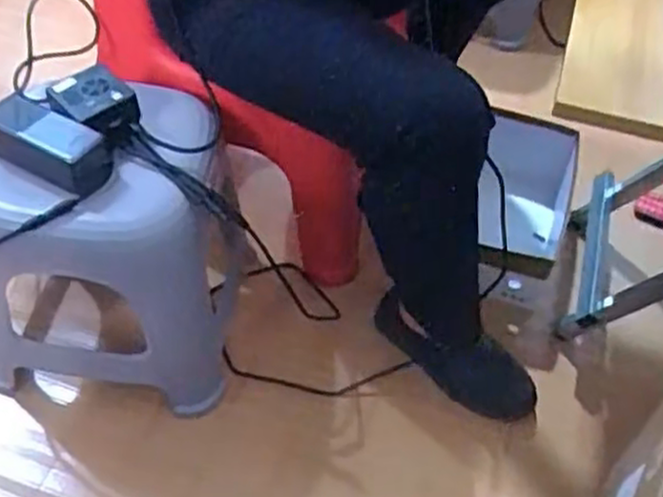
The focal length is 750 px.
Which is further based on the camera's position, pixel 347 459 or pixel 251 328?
pixel 251 328

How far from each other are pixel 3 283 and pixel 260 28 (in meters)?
0.417

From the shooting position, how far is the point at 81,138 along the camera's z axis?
0.792 m

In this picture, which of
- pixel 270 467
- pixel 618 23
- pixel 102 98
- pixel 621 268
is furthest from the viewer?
pixel 621 268

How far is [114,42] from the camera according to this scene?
1.069 m

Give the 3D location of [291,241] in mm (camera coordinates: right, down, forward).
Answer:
(-67, -11, 1250)

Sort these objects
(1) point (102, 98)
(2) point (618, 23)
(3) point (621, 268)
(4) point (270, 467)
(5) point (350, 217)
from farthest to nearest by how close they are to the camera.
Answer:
(3) point (621, 268), (5) point (350, 217), (4) point (270, 467), (1) point (102, 98), (2) point (618, 23)

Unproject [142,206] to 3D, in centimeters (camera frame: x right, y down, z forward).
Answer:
(-20.4, -4.5, 80.4)

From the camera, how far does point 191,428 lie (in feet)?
3.152

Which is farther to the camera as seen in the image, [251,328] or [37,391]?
[251,328]

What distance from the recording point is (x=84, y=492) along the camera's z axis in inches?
34.95

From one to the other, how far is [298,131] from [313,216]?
0.164 meters

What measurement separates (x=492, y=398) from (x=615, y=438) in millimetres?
169

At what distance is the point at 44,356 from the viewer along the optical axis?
2.997 ft

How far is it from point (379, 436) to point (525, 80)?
825mm

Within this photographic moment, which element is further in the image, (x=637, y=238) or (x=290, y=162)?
(x=637, y=238)

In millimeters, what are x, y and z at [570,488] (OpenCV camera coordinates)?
(286, 288, 940)

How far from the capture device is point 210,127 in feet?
2.880

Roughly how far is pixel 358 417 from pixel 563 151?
533 mm

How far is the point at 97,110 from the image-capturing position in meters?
0.836

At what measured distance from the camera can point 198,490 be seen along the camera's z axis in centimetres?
90.5

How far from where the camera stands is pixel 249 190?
4.288ft

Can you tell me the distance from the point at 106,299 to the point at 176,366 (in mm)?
243
